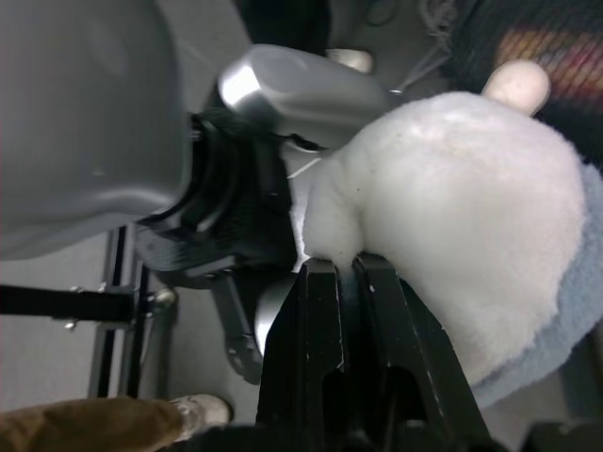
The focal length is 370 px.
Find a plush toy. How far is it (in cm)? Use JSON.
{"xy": [471, 188], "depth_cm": 8.9}
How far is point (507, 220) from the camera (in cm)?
8.6
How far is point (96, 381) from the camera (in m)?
0.80
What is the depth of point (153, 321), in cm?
93.9
